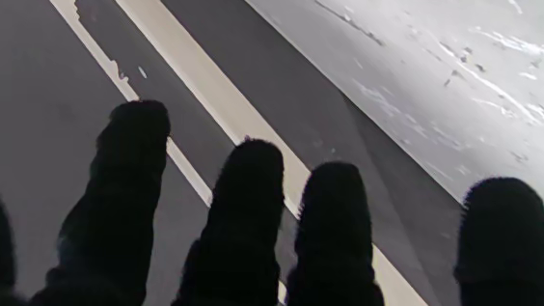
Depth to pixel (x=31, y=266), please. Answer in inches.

19.6 in

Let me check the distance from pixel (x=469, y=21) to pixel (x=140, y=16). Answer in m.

0.374 m

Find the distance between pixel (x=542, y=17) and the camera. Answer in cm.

23.4 cm

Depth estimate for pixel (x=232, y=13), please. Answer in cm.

54.4 cm

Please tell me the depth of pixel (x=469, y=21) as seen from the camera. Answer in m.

0.271 m

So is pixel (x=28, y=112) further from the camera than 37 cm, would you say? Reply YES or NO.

YES

